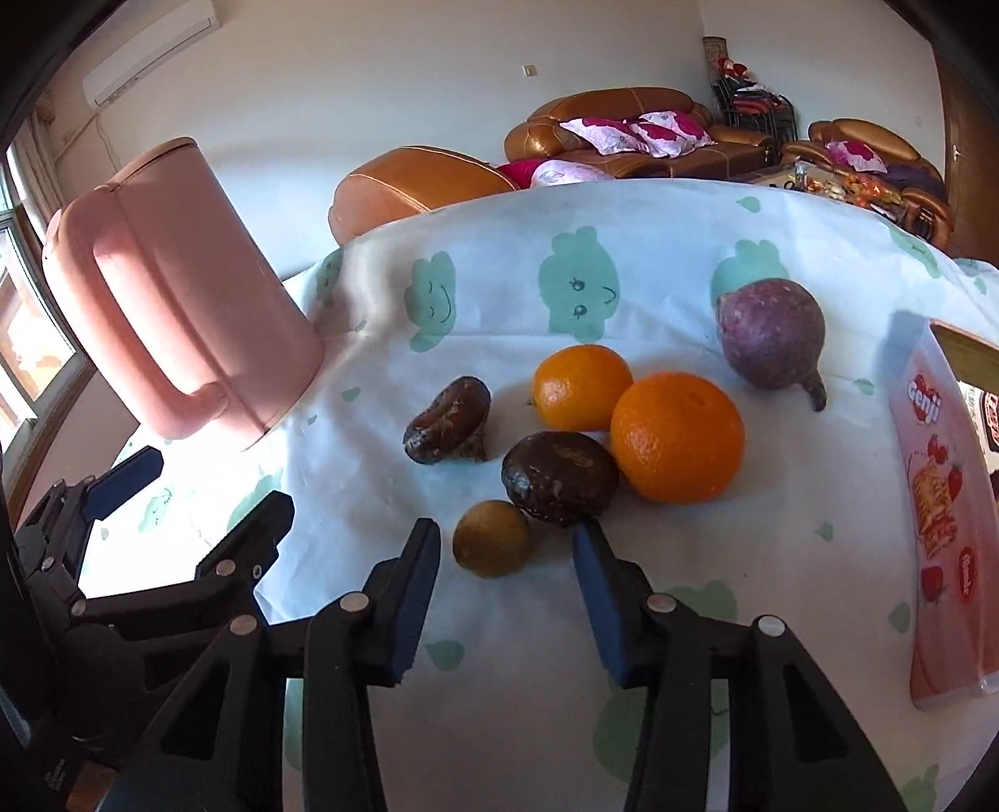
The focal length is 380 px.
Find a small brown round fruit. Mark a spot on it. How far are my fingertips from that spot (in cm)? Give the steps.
Where the fingertips would meet: pixel (506, 536), depth ≈ 12.9 cm
Small brown round fruit: pixel (491, 542), depth ≈ 11.5 cm
Ahead = object depth - fingertip depth = 11.5 - 12.9 = -1.4 cm
Right of the fingertips ≈ -0.5 cm
Down from the fingertips ≈ -0.2 cm
Straight-line distance = √(ahead² + right² + down²) = √((-1.4)² + (-0.5)² + (-0.2)²) = 1.5 cm
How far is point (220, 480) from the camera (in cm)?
20.8
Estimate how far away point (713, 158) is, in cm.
169.6
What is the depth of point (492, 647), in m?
0.110
